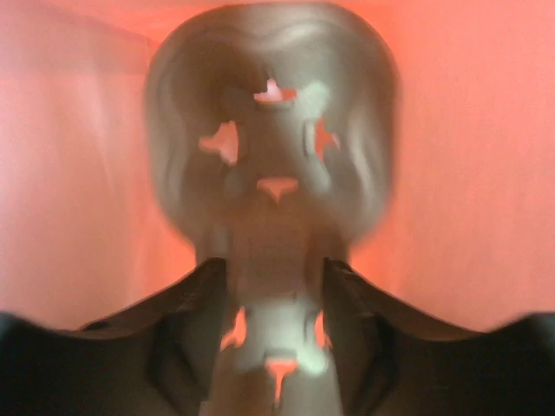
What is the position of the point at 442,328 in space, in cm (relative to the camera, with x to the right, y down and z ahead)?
(3.4, 2.5, 7.0)

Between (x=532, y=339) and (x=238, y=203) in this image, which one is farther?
(x=238, y=203)

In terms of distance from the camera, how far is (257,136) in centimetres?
13.7

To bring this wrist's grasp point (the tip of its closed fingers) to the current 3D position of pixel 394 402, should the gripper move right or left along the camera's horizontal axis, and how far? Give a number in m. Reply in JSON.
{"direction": "right", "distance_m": 0.027}

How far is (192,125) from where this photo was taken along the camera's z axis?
13.8 centimetres

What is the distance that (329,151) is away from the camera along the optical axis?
13.8 centimetres

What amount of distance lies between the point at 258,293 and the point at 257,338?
0.060 ft

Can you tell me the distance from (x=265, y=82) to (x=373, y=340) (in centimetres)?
9.8

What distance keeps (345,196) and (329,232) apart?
0.02 meters

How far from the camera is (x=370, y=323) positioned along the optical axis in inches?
3.26

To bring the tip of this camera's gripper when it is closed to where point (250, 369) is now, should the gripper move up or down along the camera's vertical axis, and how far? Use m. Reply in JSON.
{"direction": "down", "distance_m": 0.047}

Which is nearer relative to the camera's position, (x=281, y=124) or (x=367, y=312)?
(x=367, y=312)

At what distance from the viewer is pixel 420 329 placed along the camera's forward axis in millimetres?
69

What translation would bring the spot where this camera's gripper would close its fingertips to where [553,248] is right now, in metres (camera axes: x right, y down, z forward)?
(0.163, 0.005, 0.045)

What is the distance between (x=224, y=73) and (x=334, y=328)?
4.23 inches

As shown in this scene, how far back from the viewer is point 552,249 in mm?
195

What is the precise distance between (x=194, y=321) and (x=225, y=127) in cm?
7.7

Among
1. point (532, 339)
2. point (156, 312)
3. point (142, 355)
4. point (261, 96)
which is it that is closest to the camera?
point (532, 339)

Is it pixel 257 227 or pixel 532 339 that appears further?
pixel 257 227

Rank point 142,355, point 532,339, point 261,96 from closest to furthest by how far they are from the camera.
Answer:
point 532,339 → point 142,355 → point 261,96

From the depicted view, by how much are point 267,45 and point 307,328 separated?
0.11m

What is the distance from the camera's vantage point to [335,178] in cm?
14.0

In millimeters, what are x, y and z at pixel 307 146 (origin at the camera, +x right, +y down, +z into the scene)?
(13, -24, 137)

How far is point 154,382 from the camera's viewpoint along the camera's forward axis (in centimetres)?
6.8

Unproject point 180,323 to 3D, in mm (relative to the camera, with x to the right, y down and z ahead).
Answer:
(-24, 29, 86)

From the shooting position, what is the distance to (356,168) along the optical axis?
0.461 ft

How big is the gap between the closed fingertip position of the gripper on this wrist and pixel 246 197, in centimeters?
2.6
